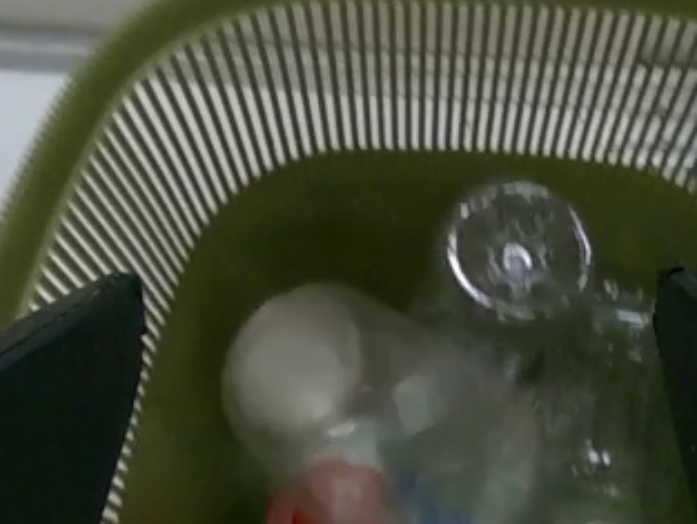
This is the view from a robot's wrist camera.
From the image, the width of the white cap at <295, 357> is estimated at 2 inches.
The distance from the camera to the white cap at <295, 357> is 14 inches.
